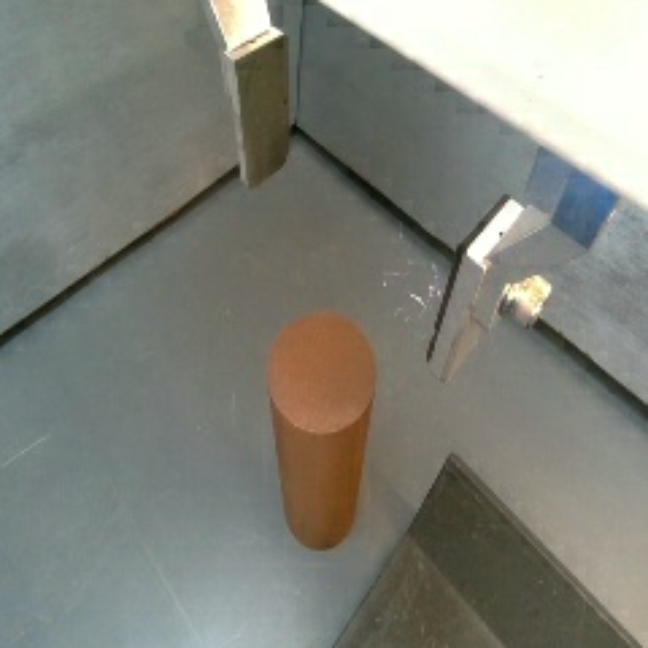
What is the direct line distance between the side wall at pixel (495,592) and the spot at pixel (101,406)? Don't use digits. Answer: Twenty-four centimetres
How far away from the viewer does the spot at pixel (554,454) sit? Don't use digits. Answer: Twenty-five centimetres
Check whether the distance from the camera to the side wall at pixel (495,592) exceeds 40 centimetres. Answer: No
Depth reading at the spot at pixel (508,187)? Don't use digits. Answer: Twenty-eight centimetres
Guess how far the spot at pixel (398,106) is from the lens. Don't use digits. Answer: Thirty-two centimetres
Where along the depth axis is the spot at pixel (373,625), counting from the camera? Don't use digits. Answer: Twenty centimetres
